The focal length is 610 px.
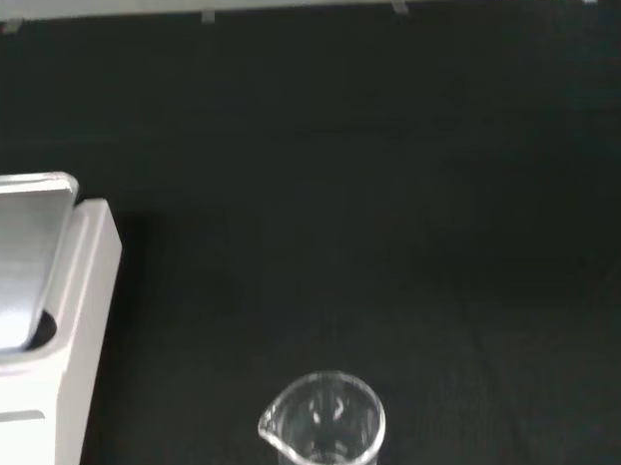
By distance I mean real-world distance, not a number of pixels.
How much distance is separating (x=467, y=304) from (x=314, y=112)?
0.292 meters

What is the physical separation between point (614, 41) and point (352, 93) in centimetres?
36.0

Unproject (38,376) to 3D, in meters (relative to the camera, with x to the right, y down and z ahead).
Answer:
(-0.145, 0.077, 0.329)

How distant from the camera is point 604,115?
641 millimetres

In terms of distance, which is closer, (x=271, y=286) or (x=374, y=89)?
(x=271, y=286)

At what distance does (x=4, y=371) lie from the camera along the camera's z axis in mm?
326

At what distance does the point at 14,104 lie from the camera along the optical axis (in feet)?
2.149

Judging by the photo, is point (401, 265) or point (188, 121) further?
point (188, 121)

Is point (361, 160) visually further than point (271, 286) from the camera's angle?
Yes

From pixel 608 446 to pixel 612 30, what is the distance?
0.627m

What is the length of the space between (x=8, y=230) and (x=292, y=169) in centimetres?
25.5

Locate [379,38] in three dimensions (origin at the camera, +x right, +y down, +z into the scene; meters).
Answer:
(0.089, -0.249, 0.783)

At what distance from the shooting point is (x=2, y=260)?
1.219 ft

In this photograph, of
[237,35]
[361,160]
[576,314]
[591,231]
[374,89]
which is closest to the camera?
[576,314]

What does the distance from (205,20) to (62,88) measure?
0.230 m

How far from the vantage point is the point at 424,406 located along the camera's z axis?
38.0cm

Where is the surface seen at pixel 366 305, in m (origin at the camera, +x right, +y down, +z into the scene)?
(0.041, 0.053, 0.442)

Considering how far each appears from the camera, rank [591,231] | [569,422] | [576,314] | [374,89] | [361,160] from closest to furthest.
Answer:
[569,422]
[576,314]
[591,231]
[361,160]
[374,89]

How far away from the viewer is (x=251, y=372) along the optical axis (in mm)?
398

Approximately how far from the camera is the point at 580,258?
0.479 m

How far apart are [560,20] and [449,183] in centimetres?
41.5

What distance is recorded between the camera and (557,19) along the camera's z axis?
2.704 ft

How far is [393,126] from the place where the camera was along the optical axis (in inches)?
24.63
